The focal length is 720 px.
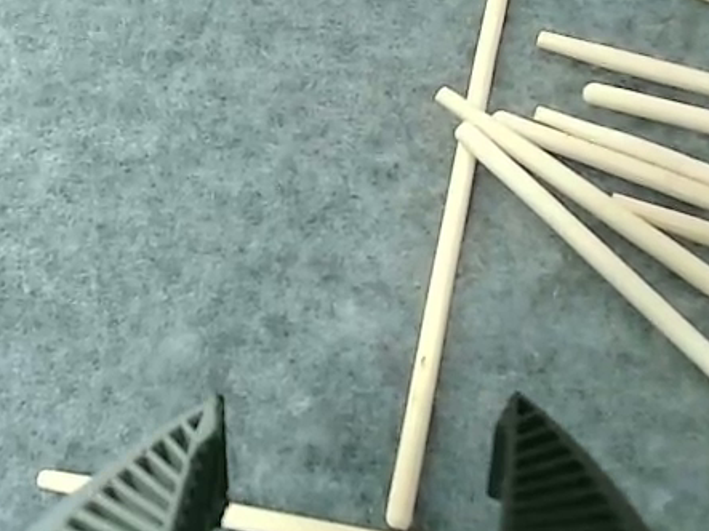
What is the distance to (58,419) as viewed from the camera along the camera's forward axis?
0.176 m

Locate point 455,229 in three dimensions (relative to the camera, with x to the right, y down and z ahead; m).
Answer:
(0.026, -0.009, 0.187)

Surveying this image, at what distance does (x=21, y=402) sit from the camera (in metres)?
0.178

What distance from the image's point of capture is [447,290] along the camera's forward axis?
18.2 centimetres

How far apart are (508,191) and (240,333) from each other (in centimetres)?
7.9

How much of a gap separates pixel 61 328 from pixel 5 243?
0.031 m

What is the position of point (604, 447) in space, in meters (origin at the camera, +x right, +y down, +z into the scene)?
(0.057, 0.042, 0.170)

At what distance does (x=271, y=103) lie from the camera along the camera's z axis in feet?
0.679

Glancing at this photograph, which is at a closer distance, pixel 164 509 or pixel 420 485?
pixel 164 509

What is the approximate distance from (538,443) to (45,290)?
0.445ft

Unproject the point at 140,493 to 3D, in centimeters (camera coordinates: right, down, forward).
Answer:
(-3.0, 3.2, 10.0)

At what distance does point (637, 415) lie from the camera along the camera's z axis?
17.3 centimetres

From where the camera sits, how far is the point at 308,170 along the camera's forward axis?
0.651 feet

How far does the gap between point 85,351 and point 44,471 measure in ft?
0.102

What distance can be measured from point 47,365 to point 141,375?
0.025m

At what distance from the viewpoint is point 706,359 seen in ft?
0.566

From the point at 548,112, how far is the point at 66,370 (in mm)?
144

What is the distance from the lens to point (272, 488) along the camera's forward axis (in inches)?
6.64

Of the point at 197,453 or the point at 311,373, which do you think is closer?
the point at 197,453

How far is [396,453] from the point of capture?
0.560 ft
